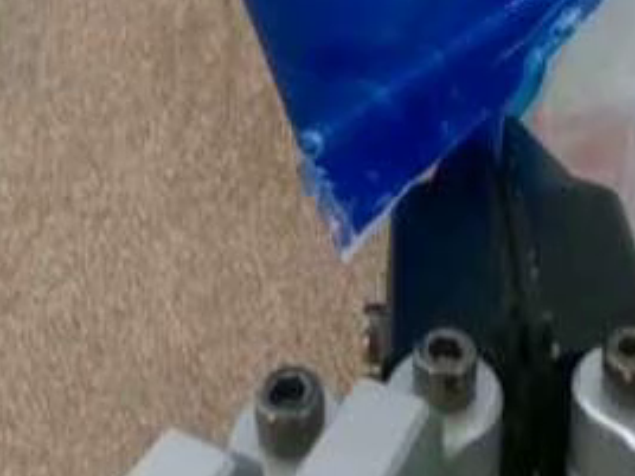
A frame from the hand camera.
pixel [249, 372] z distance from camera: 38.3 cm
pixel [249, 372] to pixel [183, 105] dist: 12.8 cm
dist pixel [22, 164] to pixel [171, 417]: 15.9 cm
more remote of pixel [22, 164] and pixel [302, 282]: pixel [22, 164]
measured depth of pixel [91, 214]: 44.1 cm
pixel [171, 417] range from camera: 38.9 cm
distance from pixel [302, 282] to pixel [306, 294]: 0.6 cm
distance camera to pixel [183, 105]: 44.3 cm
